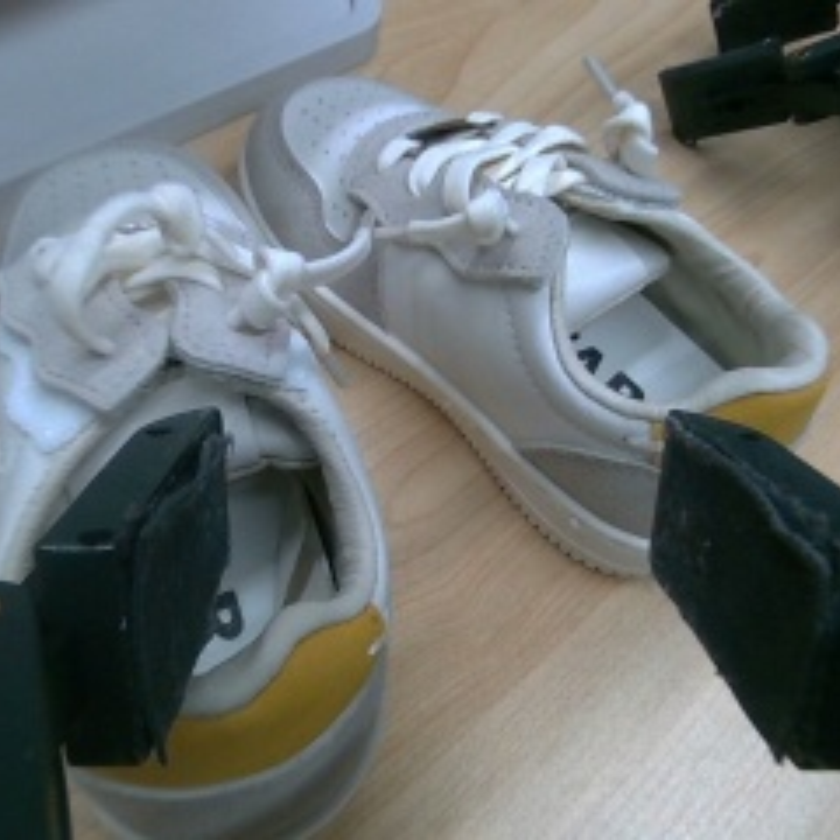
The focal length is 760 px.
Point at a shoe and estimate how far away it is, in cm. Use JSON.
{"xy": [547, 299], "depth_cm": 14.4}
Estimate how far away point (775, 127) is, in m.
0.275
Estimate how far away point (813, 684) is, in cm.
7.0
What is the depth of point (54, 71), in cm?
23.4
